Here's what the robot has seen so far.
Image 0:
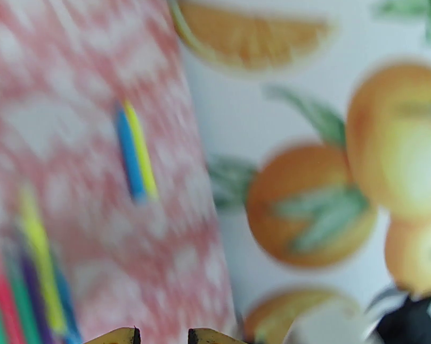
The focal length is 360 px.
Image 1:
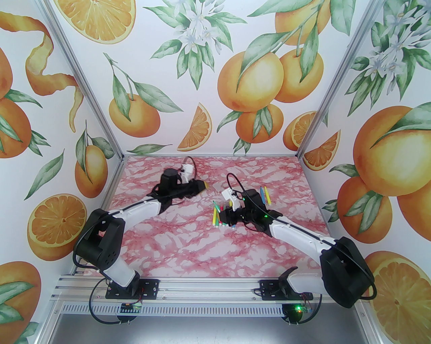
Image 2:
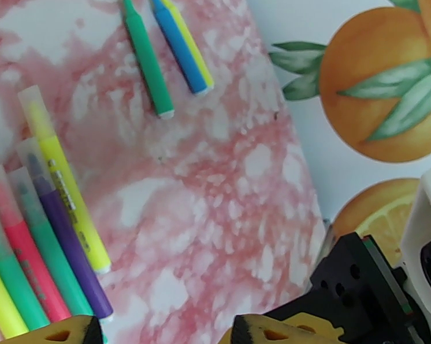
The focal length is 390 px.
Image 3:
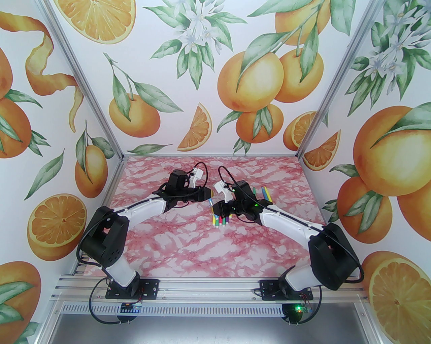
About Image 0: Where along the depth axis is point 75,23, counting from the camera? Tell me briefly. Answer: Point 75,23 is at a depth of 36.6 cm.
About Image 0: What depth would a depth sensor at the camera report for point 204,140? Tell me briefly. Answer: Point 204,140 sits 73.0 cm from the camera.
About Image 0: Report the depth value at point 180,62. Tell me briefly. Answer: Point 180,62 appears at a camera distance of 66.8 cm.
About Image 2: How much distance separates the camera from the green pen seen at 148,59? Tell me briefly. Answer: The range from the camera to the green pen seen at 148,59 is 33.1 cm.
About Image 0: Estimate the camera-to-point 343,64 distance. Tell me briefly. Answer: The estimated depth of point 343,64 from the camera is 63.2 cm.
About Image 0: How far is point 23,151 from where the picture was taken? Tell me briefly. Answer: Point 23,151 sits 27.0 cm from the camera.
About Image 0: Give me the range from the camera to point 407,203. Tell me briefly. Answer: Point 407,203 has a depth from the camera of 63.3 cm.
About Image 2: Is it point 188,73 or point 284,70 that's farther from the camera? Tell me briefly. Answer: Between point 284,70 and point 188,73, the one that lies farther from the camera is point 284,70.
